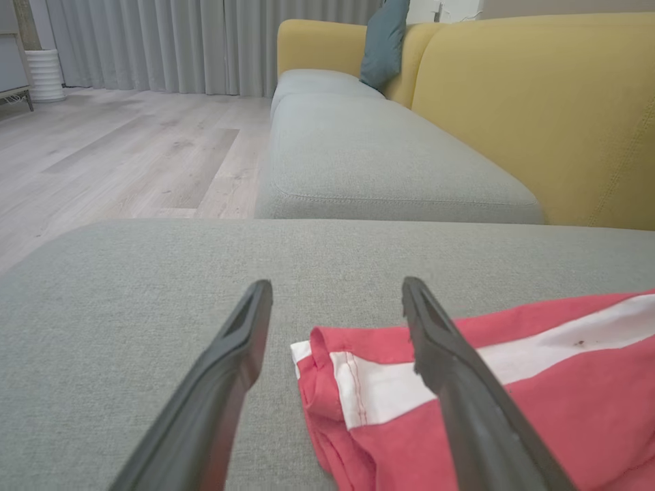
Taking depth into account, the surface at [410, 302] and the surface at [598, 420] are 0.145 metres apart.
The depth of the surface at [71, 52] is 3.127 metres.
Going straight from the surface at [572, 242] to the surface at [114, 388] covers 0.485 metres.
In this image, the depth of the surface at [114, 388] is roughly 0.199 metres.
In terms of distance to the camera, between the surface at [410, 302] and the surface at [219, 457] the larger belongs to the surface at [410, 302].
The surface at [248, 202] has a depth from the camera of 1.310 metres.
